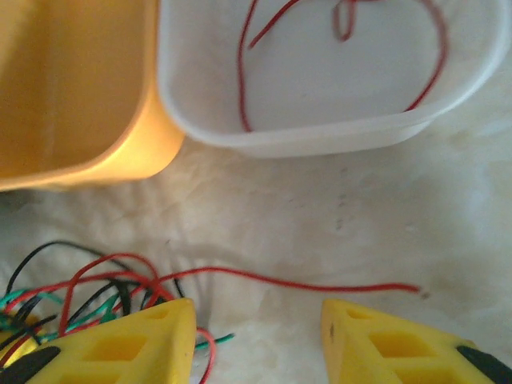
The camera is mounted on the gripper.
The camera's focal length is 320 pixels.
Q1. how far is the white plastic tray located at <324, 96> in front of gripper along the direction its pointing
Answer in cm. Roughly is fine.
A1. 14 cm

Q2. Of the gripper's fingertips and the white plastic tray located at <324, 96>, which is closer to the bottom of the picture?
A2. The gripper's fingertips

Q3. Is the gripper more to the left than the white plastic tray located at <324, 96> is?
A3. Yes

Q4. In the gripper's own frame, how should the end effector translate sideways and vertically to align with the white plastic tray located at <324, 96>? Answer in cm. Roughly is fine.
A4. 4 cm to the right and 4 cm up

